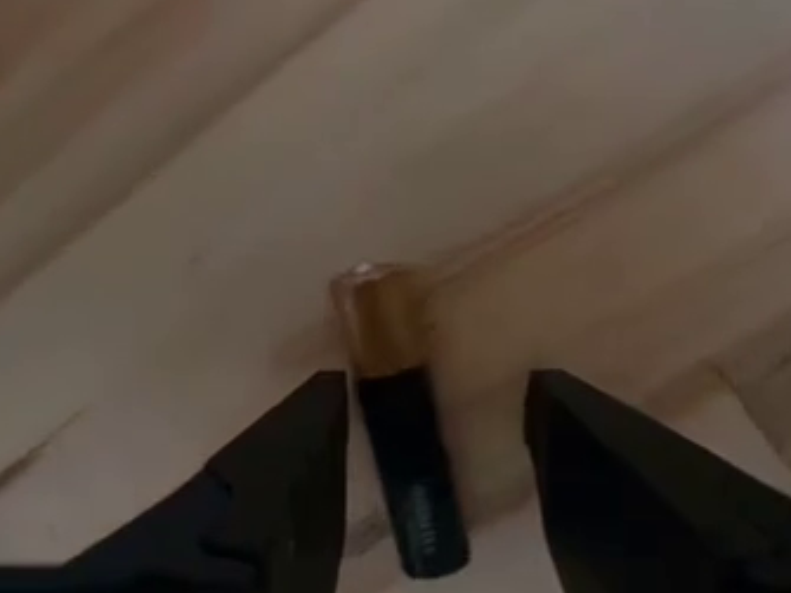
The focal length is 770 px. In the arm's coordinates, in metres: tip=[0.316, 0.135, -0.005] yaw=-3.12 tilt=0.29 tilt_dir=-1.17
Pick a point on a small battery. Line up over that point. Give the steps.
Small battery: at (376, 291)
Going straight down, the gripper lands at: (435, 405)
Error right in the picture: about -0.008 m
Error up in the picture: about 0.017 m
Picture right, in the arm's axes = (cos(yaw), sin(yaw)) = (cos(-3.12), sin(-3.12)) = (-1.000, -0.022)
Picture up, in the arm's axes = (-sin(yaw), cos(yaw)) = (0.022, -1.000)
Move = error right * picture right + error up * picture up = -0.008 * (-1.000, -0.022) + 0.017 * (0.022, -1.000) = (0.008, -0.017) m
Target = tip + move = (0.316, 0.135) + (0.008, -0.017) = (0.324, 0.118) m
Distance to move = sqrt(0.008^2 + (-0.017)^2) = 0.019 m
Lined up already (within 0.02 m)? 0.019 < 0.02, so yes
